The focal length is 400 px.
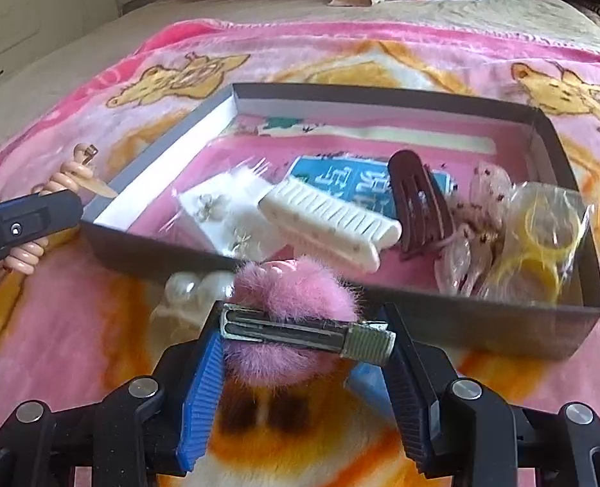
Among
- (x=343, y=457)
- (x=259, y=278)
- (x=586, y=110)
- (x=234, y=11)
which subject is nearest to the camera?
(x=259, y=278)

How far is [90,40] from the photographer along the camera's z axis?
1.13 meters

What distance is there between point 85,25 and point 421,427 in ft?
9.91

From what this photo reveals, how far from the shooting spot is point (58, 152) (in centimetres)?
40.3

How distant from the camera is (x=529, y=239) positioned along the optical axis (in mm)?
177

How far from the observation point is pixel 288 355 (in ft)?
0.34

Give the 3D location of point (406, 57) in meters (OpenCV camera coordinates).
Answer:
(0.148, -0.254, 0.486)

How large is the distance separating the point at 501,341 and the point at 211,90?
0.44 meters

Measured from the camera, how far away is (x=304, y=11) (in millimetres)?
903

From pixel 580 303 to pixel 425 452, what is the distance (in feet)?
0.46

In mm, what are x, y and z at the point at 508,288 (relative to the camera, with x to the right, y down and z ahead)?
(100, 23, 171)

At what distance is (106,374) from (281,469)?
4.22 inches

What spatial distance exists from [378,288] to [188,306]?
0.09m

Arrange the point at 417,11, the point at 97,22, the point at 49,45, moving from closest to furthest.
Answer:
the point at 417,11 < the point at 49,45 < the point at 97,22

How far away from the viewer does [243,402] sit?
17.4cm

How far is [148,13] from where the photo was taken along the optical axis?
1.35m

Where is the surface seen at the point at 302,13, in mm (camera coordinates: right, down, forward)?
(5, -590, 892)

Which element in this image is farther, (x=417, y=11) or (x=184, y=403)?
(x=417, y=11)

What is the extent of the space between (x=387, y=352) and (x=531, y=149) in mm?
286

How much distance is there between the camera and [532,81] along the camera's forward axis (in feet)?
1.38

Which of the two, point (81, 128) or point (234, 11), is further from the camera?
point (234, 11)

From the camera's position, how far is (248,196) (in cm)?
26.2

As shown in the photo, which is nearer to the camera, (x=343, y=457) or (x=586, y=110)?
(x=343, y=457)
